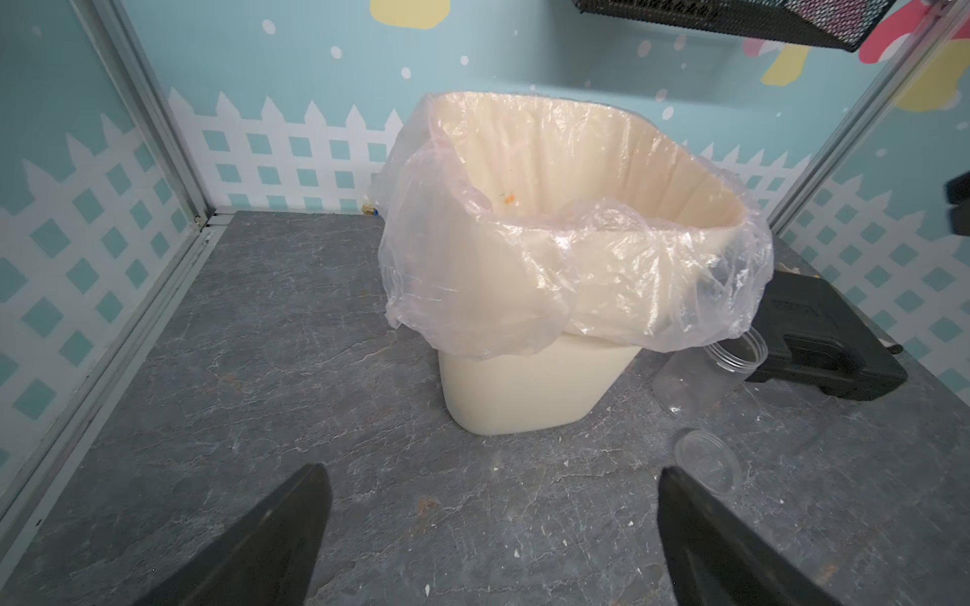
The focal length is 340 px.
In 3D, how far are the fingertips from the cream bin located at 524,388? Straight-line range from the fingertips to the cream bin located at 524,388: 0.20 m.
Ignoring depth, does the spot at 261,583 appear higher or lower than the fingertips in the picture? The spot at 261,583 is lower in the picture.
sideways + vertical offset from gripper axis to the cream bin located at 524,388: To center the cream bin located at 524,388 on the tool axis, the gripper moves 0.03 m right and 0.11 m down.
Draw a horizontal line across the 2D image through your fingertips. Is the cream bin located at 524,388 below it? No.
